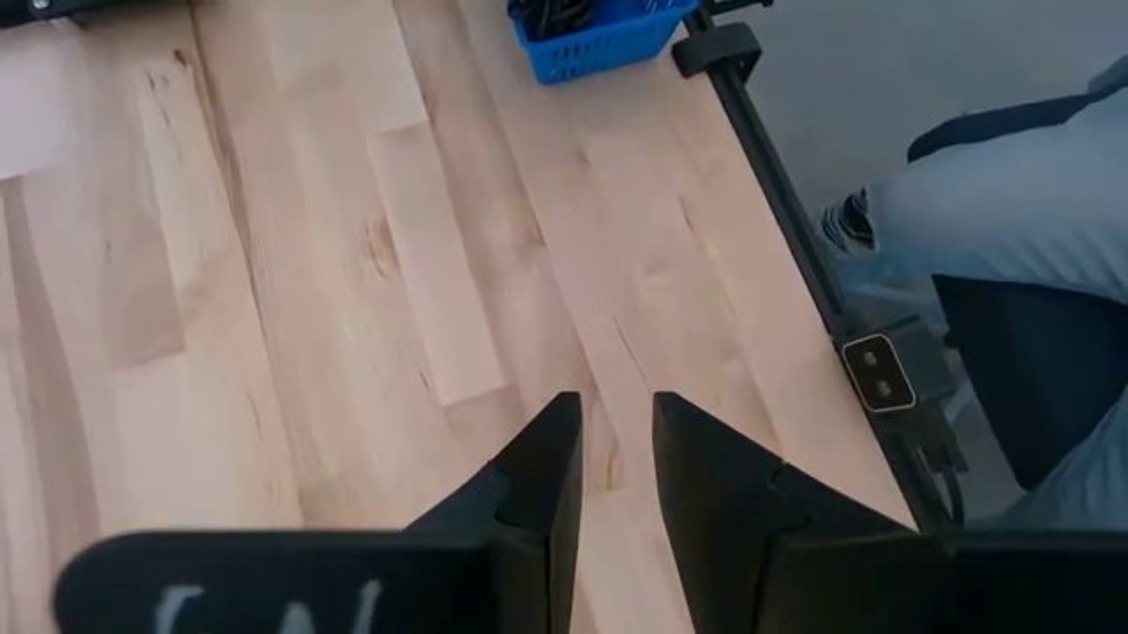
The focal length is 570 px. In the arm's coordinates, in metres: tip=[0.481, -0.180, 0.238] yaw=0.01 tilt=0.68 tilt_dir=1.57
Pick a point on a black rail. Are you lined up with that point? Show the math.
Black rail: pixel (774, 168)
Going straight down, the gripper lands at: (585, 486)
Offset right in the image ≈ 0.131 m
Offset up in the image ≈ 0.207 m
Image right, in the arm's axes = (cos(yaw), sin(yaw)) = (cos(0.01), sin(0.01)) = (1.000, 0.010)
Image up, in the arm's axes = (-sin(yaw), cos(yaw)) = (-0.010, 1.000)
Move = offset right * image right + offset up * image up = 0.131 * (1.000, 0.010) + 0.207 * (-0.010, 1.000) = (0.129, 0.208) m
Goal = tip + move = (0.481, -0.180) + (0.129, 0.208) = (0.610, 0.028) m
Length of the move = sqrt(0.129^2 + 0.208^2) = 0.245 m
Lined up (within 0.02 m)? 0.245 >= 0.02, so no
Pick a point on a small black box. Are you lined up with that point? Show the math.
Small black box: pixel (876, 372)
Going straight down, the gripper lands at: (585, 486)
Offset right in the image ≈ 0.167 m
Offset up in the image ≈ 0.059 m
Image right, in the arm's axes = (cos(yaw), sin(yaw)) = (cos(0.01), sin(0.01)) = (1.000, 0.010)
Image up, in the arm's axes = (-sin(yaw), cos(yaw)) = (-0.010, 1.000)
Move = offset right * image right + offset up * image up = 0.167 * (1.000, 0.010) + 0.059 * (-0.010, 1.000) = (0.166, 0.061) m
Goal = tip + move = (0.481, -0.180) + (0.166, 0.061) = (0.647, -0.119) m
Length of the move = sqrt(0.166^2 + 0.061^2) = 0.177 m
Lined up (within 0.02 m)? 0.177 >= 0.02, so no
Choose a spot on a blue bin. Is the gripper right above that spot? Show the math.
Blue bin: pixel (591, 50)
Going straight down, the gripper lands at: (585, 486)
Offset right in the image ≈ 0.006 m
Offset up in the image ≈ 0.257 m
Image right, in the arm's axes = (cos(yaw), sin(yaw)) = (cos(0.01), sin(0.01)) = (1.000, 0.010)
Image up, in the arm's axes = (-sin(yaw), cos(yaw)) = (-0.010, 1.000)
Move = offset right * image right + offset up * image up = 0.006 * (1.000, 0.010) + 0.257 * (-0.010, 1.000) = (0.003, 0.257) m
Goal = tip + move = (0.481, -0.180) + (0.003, 0.257) = (0.484, 0.077) m
Length of the move = sqrt(0.003^2 + 0.257^2) = 0.257 m
Lined up (within 0.02 m)? 0.257 >= 0.02, so no
